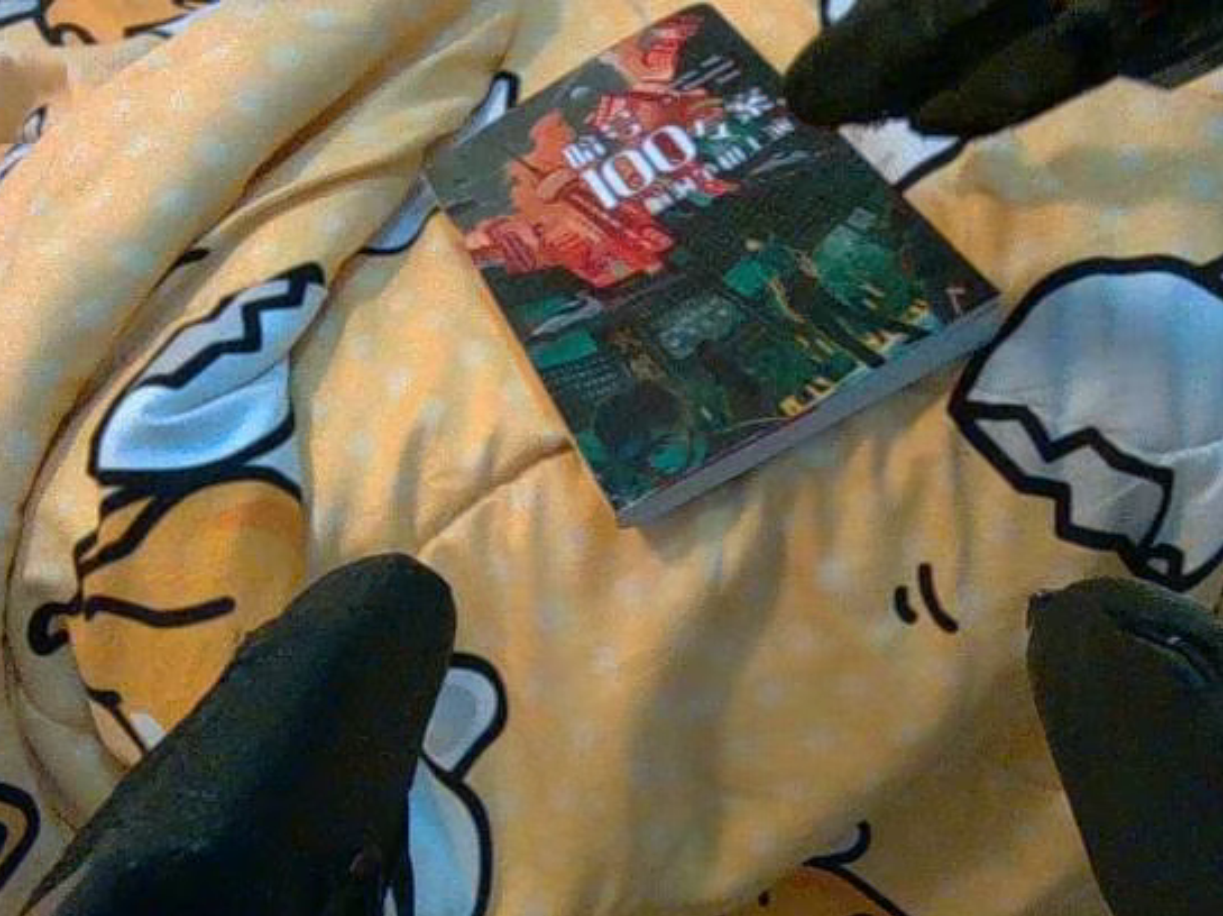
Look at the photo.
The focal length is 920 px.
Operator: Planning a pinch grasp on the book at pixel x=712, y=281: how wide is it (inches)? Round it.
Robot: 6 in
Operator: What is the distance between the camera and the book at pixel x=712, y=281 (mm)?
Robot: 326 mm
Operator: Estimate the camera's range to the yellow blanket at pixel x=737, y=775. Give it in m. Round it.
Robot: 0.35 m
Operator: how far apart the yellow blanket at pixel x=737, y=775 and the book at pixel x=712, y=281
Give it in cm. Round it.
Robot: 19 cm
